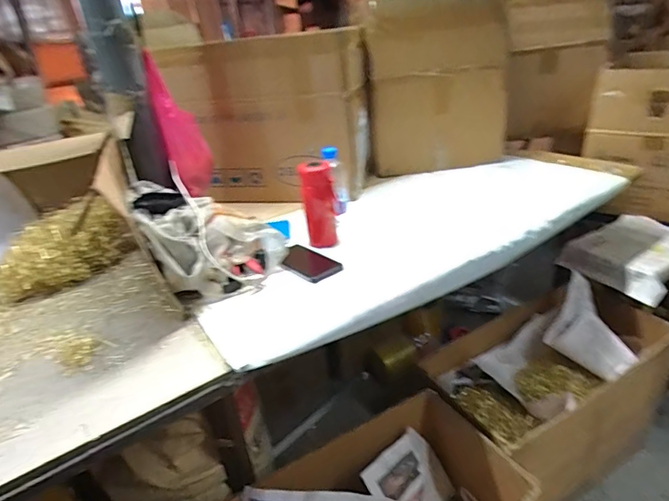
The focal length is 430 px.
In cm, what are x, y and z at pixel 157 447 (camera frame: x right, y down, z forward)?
(-31.0, 34.5, 76.0)

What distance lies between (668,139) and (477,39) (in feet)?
2.009

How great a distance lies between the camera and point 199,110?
3.695 ft

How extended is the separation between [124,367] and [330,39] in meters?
0.807

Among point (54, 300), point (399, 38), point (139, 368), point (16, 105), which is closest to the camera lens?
point (139, 368)

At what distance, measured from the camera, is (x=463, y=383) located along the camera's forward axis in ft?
3.502

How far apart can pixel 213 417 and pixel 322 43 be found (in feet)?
2.718

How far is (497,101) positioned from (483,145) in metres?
0.132

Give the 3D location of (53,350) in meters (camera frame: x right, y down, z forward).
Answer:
(-0.446, 0.159, 0.688)

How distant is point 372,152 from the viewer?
1274 mm

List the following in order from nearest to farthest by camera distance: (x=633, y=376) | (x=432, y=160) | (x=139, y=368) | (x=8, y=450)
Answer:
1. (x=8, y=450)
2. (x=139, y=368)
3. (x=633, y=376)
4. (x=432, y=160)

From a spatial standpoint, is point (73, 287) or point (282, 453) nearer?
point (73, 287)

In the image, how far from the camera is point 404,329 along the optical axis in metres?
1.285

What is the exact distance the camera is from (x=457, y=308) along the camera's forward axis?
1.528 metres

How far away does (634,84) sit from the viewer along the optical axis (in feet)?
4.032

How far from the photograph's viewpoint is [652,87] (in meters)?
1.210

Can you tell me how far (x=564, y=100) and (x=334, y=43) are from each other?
2.911ft

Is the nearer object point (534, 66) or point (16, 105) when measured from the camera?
point (534, 66)

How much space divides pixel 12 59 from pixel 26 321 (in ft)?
5.397

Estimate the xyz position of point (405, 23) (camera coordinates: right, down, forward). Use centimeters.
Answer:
(19.2, -61.0, 116.4)

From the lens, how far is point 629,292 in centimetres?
110.4

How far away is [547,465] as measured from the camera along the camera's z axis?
91.1cm

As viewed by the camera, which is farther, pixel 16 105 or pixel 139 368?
pixel 16 105
